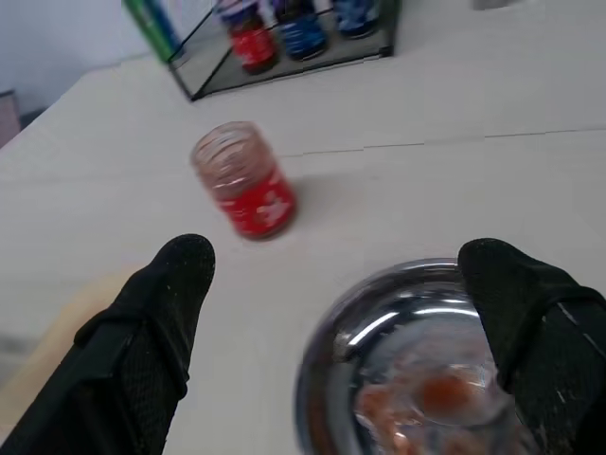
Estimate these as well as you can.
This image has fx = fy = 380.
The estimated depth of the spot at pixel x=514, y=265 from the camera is 8.1 centimeters.
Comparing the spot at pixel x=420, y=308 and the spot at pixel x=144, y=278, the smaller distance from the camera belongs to the spot at pixel x=144, y=278.
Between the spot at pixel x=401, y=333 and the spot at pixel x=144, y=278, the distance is 17.1 centimeters.
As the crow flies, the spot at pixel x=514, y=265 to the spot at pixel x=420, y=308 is 14.5 centimeters.
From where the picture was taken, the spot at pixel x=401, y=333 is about 21.3 centimeters away.
